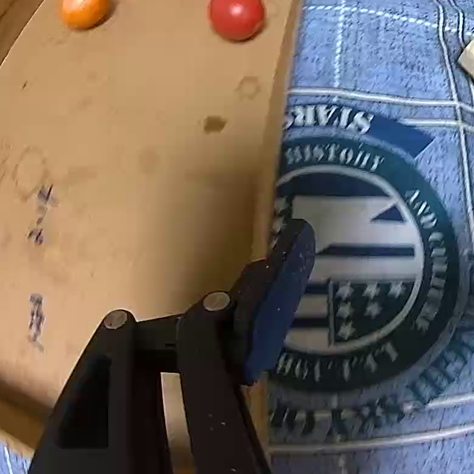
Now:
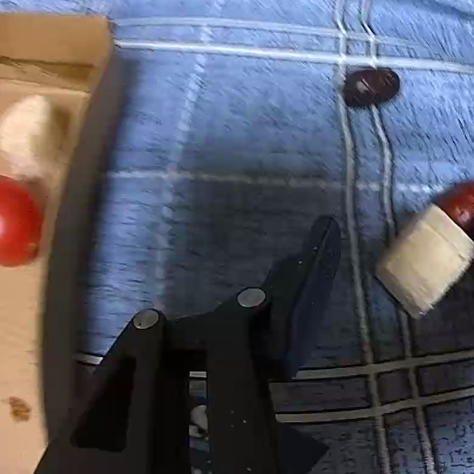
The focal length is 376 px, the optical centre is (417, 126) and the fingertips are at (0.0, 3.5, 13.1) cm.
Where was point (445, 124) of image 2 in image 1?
out of view
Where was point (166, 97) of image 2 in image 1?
out of view
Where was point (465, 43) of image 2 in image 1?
out of view
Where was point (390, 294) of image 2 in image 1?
[465, 71]
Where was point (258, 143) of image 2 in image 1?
[390, 1]
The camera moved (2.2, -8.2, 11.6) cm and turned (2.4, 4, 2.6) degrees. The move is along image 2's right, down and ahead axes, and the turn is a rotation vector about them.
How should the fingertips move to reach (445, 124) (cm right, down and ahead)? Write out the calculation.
Match in image 1: out of view, so can't triangulate
Depth by eye ~ 17.9 cm
Right of the camera = (x - centre x) * depth / focal length = (445 - 417) * 17.9 / 376 = 1.3 cm
Down from the camera = (y - centre y) * depth / focal length = (124 - 126) * 17.9 / 376 = -0.1 cm
From the fingertips = (right, down, depth) - fingertips = (1.3, -0.1, 17.9) - (0.0, 3.5, 13.1) = (1.3, -3.6, 4.8) cm
Would the fingertips close on that exact spot? no
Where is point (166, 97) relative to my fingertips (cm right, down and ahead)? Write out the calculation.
Match in image 1: out of view, so can't triangulate
Depth by eye ~ 13.4 cm
Right of the camera ~ -10.7 cm
Down from the camera ~ -1.2 cm
From the fingertips = (right, down, depth) - fingertips = (-10.7, -1.2, 13.4) - (0.0, 3.5, 13.1) = (-10.7, -4.7, 0.3) cm
Would the fingertips close on that exact spot? no
